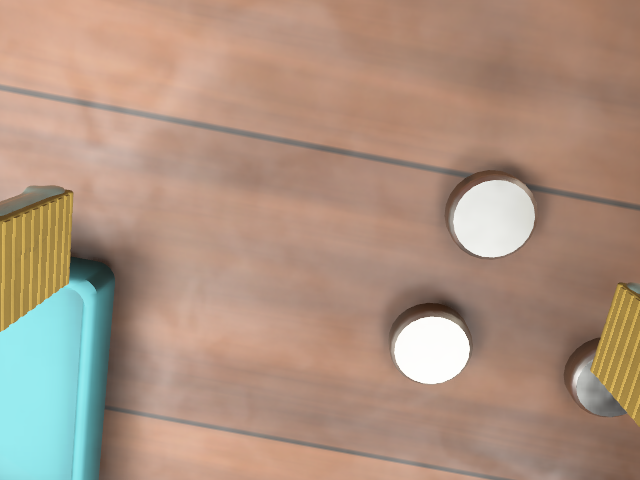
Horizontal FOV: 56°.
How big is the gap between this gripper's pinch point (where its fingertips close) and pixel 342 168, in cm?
6.5

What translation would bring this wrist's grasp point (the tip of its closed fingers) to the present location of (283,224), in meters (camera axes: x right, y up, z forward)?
(-0.021, 0.020, 0.056)

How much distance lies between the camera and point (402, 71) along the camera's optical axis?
0.772ft

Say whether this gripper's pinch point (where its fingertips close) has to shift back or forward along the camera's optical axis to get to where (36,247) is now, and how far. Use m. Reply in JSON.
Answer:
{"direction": "back", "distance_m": 0.025}

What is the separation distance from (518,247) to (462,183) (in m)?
0.034

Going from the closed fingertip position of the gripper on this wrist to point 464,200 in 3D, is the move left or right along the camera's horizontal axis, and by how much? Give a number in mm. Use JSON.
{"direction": "right", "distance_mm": 51}

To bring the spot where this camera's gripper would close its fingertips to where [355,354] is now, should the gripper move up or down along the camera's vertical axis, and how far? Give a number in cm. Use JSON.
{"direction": "down", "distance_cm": 3.8}

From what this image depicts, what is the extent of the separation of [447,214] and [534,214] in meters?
0.034

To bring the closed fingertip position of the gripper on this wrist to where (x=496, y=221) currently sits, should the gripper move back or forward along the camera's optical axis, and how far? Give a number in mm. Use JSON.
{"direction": "forward", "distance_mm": 42}

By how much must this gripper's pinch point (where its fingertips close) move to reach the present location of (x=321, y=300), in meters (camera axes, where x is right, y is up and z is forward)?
(-0.005, -0.013, 0.066)

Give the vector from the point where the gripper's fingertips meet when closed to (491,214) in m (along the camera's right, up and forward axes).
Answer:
(0.062, 0.024, 0.041)

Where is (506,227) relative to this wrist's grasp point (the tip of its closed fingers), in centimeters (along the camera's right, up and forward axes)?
(6.8, 1.9, 4.2)

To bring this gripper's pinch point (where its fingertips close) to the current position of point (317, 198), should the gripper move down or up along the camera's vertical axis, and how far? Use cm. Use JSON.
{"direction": "up", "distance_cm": 3.1}

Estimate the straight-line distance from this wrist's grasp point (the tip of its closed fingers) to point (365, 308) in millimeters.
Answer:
70

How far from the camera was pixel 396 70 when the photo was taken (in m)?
0.235

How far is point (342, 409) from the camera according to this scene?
0.924 ft

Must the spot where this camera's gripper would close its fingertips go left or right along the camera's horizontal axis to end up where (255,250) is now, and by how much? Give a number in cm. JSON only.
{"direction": "left", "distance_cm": 3.4}

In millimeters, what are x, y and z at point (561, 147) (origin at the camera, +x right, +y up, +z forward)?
(96, 37, 241)

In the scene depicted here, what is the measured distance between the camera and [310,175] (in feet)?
0.818

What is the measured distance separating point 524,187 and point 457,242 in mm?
34
